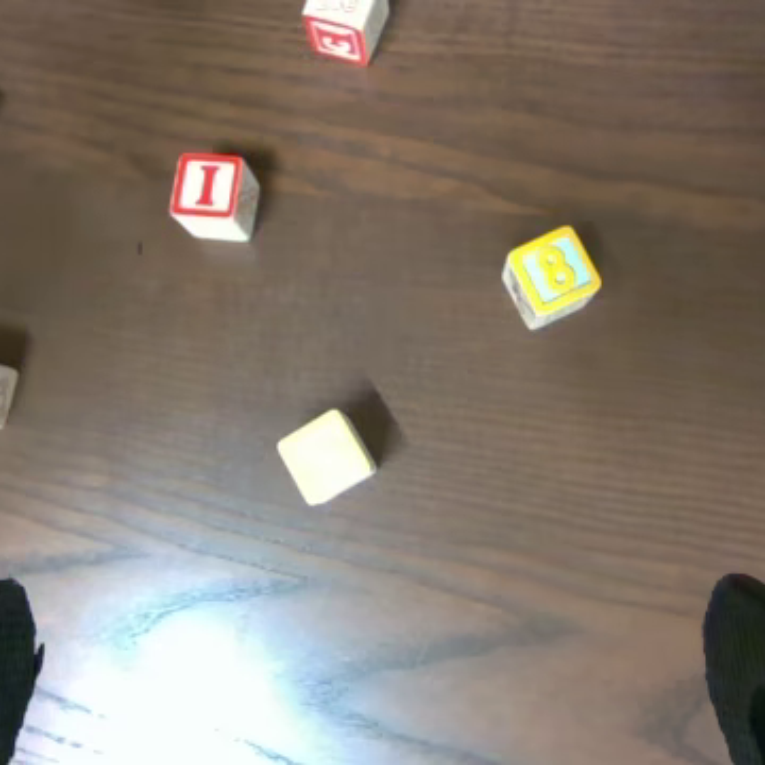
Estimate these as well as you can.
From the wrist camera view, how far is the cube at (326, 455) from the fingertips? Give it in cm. about 18.9 cm
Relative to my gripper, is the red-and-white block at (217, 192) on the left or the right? left
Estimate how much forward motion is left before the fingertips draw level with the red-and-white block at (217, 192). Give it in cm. about 24.1 cm
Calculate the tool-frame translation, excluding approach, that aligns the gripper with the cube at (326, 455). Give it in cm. 1.5 cm to the left; 7.5 cm down
